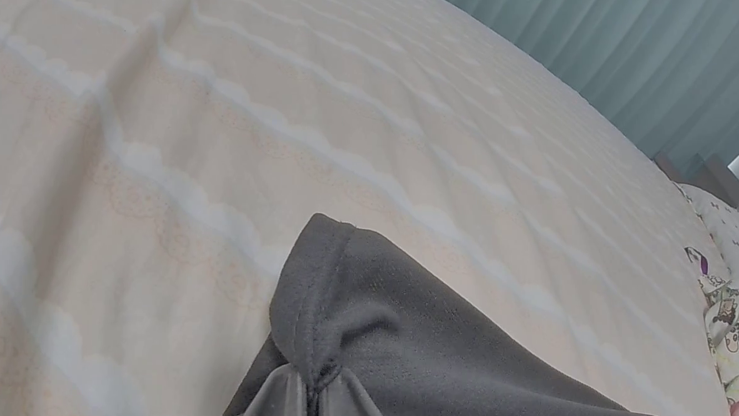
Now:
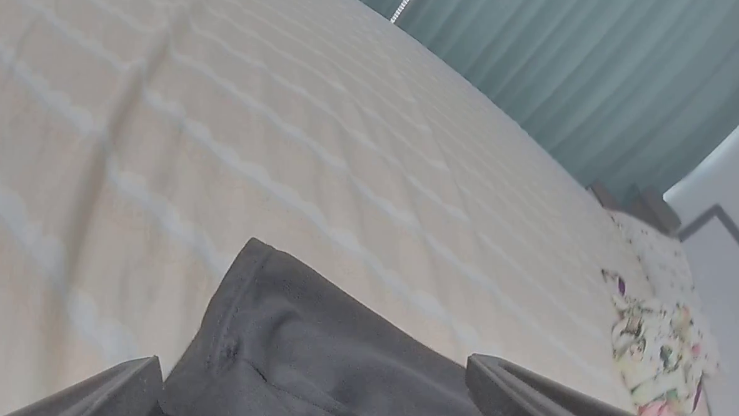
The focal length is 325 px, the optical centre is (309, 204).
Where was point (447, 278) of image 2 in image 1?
[556, 265]
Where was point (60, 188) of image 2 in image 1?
[42, 168]
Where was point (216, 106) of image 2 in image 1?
[251, 65]
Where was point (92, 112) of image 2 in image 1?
[94, 77]
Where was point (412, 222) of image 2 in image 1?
[506, 196]
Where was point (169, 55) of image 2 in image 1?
[192, 17]
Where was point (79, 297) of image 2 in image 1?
[54, 322]
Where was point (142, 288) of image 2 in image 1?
[150, 305]
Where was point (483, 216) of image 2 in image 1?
[574, 188]
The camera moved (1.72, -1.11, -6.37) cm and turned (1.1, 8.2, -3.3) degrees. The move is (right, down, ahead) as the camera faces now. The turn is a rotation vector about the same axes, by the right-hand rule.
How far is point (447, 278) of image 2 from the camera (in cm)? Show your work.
In image 1: (556, 265)
Lens distortion: too large to triangulate
Estimated depth: about 28.1 cm
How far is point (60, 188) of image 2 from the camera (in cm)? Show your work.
In image 1: (42, 168)
Lens distortion: too large to triangulate
Estimated depth: about 16.1 cm
